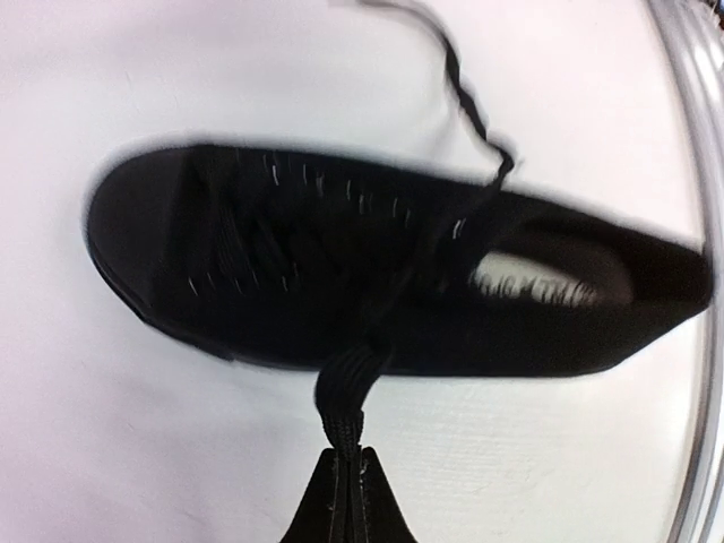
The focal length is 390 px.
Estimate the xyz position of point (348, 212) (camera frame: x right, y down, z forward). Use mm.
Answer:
(-1, -17, 125)

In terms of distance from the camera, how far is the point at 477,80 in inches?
8.03

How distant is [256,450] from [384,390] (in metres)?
0.063

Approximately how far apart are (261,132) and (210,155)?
0.071 metres

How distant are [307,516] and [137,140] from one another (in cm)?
21.7

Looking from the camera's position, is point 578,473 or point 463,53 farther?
point 463,53

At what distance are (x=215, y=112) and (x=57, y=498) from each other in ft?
0.792

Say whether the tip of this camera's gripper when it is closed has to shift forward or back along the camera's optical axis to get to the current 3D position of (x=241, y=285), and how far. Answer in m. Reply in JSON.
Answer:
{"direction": "forward", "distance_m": 0.037}

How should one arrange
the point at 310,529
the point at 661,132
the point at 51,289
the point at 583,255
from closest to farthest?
the point at 310,529 < the point at 583,255 < the point at 51,289 < the point at 661,132

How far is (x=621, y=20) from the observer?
0.228 metres

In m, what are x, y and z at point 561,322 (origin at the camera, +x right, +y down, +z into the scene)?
(0.072, 0.020, 0.119)

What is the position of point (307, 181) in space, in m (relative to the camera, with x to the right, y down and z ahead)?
(-0.015, -0.028, 0.127)

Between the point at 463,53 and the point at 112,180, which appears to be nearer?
the point at 112,180

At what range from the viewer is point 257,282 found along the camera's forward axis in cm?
13.0

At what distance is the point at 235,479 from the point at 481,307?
0.129m

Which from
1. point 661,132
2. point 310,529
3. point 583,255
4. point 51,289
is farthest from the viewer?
point 661,132

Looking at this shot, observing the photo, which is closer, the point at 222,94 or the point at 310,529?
the point at 310,529

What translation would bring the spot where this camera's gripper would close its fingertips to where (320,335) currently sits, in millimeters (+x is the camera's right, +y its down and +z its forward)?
(-11, -27, 37)

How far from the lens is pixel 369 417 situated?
0.158 meters

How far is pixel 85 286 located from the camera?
0.572 ft

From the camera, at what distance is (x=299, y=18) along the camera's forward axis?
0.722 feet

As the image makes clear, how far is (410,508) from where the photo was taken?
0.147 meters

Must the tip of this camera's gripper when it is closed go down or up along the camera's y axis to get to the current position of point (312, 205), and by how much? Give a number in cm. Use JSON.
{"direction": "up", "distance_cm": 7.1}

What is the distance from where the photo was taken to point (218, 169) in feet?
0.426

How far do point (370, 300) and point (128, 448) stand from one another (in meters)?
0.143

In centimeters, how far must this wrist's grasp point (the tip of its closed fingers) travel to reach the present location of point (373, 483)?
2.3

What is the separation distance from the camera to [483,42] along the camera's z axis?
213 mm
